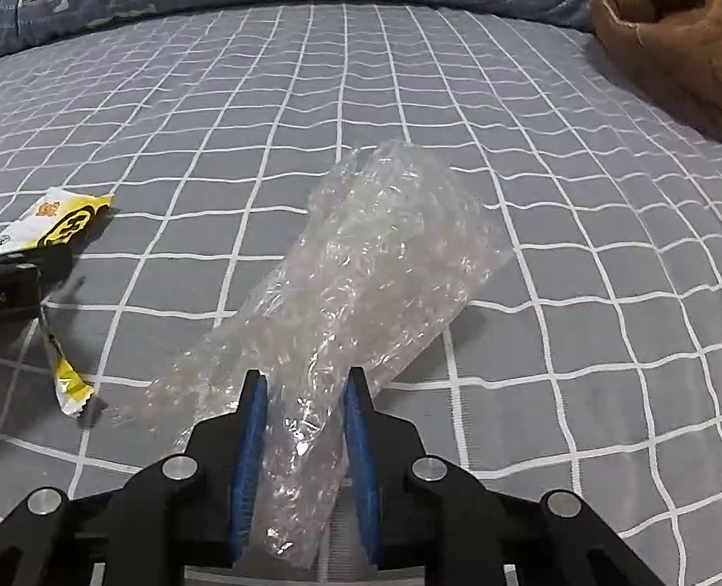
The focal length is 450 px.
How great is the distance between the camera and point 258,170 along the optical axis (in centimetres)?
27.0

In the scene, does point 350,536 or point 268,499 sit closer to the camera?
point 268,499

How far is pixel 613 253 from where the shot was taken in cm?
22.4

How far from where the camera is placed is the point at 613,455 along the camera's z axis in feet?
0.496

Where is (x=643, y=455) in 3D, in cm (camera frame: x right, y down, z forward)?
(12.0, 6.8, 15.0)

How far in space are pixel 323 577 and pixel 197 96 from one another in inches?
15.30

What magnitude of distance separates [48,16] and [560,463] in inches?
36.03

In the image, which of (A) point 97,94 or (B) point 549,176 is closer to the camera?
(B) point 549,176

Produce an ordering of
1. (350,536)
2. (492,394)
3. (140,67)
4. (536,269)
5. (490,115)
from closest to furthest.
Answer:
(350,536) → (492,394) → (536,269) → (490,115) → (140,67)

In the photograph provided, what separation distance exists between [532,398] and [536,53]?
1.595 ft

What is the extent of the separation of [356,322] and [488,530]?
0.071 metres

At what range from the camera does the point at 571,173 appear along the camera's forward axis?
279 mm

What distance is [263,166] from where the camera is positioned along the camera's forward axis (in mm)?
274

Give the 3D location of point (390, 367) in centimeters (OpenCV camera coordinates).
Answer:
(0.9, 2.3, 13.6)

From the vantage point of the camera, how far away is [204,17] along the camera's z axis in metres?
0.568

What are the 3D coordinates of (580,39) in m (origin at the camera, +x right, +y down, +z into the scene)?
(0.356, -0.384, 0.549)

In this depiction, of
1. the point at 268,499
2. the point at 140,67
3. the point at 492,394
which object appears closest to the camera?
the point at 268,499

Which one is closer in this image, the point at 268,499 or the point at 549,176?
the point at 268,499

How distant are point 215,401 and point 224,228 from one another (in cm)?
13.7

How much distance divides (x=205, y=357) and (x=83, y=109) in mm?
392

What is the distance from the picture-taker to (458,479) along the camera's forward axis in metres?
0.075

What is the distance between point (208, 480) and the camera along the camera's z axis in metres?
0.072

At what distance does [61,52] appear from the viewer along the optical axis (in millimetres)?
526
